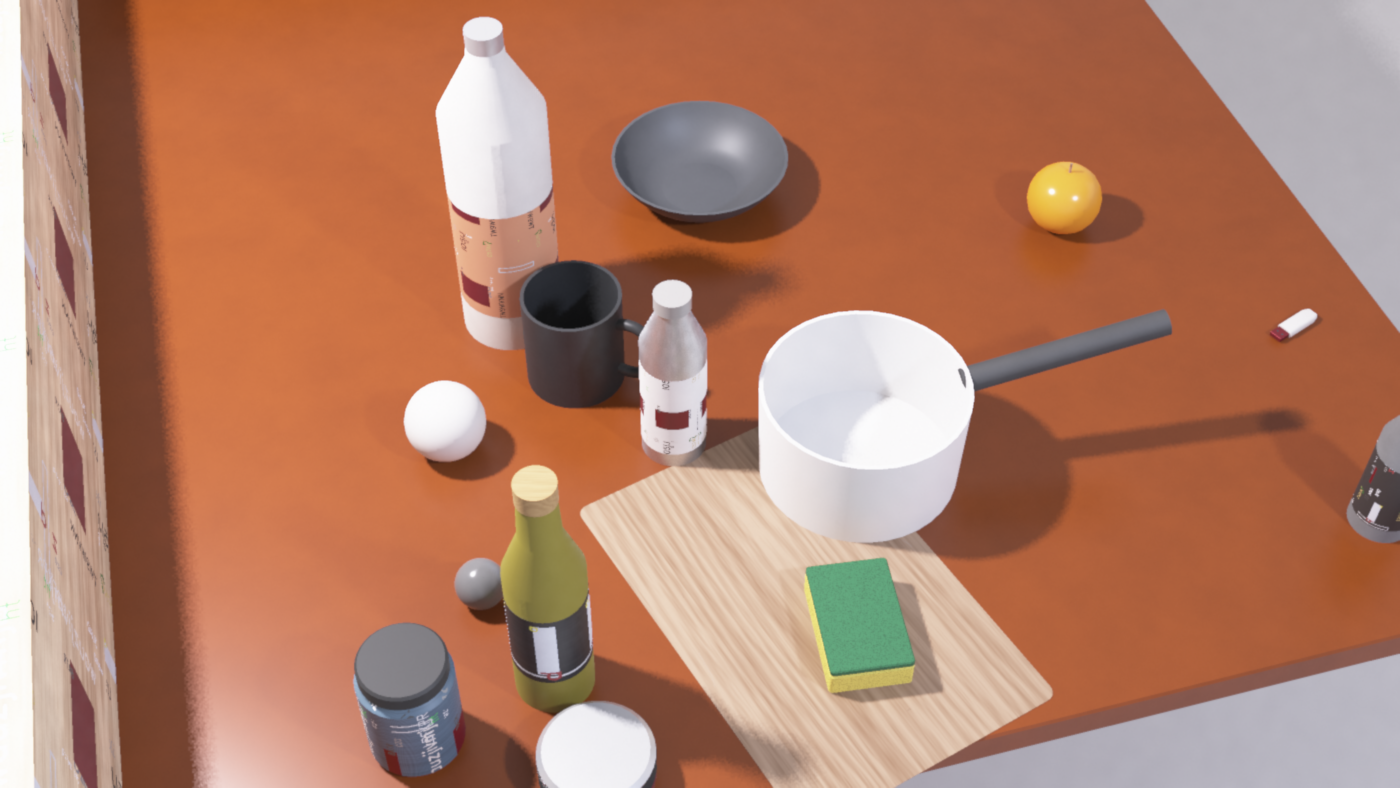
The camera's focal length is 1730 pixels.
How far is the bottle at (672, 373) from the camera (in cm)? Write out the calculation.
Physical span ≈ 5.2 cm
Endpoints: (640, 373), (706, 373)
Apparent span = 706 - 640 = 66 px
Distance from the camera = focal length × physical span / apparent span = 1730 × 5.2 / 66 = 136.3 cm
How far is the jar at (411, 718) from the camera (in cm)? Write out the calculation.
Physical span ≈ 11.3 cm
Endpoints: (393, 624), (423, 774)
Apparent span = √((423 - 393)² + (774 - 624)²) = 153 px
Distance from the camera = focal length × physical span / apparent span = 1730 × 11.3 / 153 = 127.8 cm
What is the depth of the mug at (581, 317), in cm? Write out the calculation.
Physical span ≈ 12.5 cm
Endpoints: (576, 260), (591, 405)
Apparent span = √((591 - 576)² + (405 - 260)²) = 146 px
Distance from the camera = focal length × physical span / apparent span = 1730 × 12.5 / 146 = 148.1 cm
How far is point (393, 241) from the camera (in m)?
1.62
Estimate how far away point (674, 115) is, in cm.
169.6
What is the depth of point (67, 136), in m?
1.61
